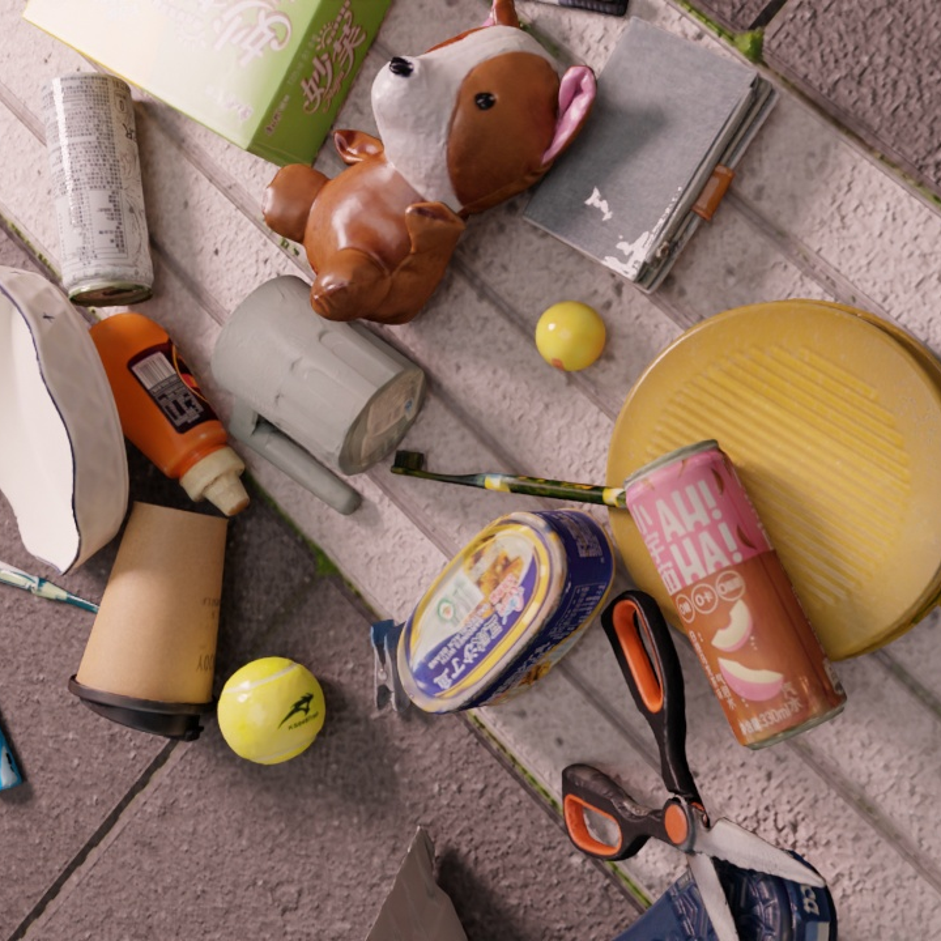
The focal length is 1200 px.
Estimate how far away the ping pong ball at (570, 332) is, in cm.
68.9
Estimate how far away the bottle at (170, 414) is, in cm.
78.2
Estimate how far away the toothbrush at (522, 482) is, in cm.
69.3
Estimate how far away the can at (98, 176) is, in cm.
80.0
